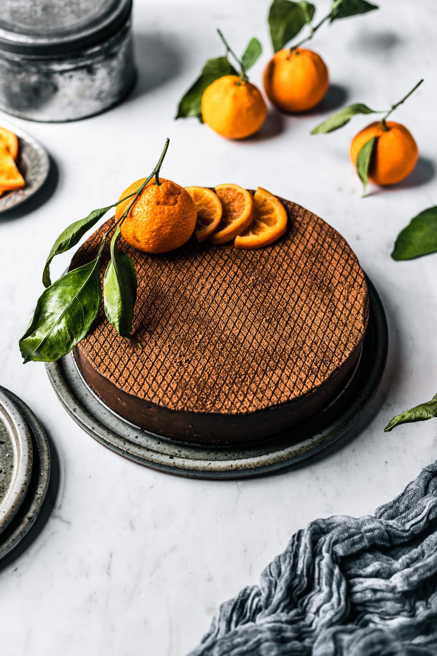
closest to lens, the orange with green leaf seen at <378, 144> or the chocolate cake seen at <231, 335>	The chocolate cake.
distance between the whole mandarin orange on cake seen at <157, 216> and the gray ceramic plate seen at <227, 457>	19 centimeters.
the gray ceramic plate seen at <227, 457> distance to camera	77 centimeters.
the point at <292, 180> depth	100 centimeters.
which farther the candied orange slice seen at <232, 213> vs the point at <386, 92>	The point at <386, 92>.
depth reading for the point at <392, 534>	74 centimeters.
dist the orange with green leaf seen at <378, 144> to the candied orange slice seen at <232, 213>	18 centimeters.
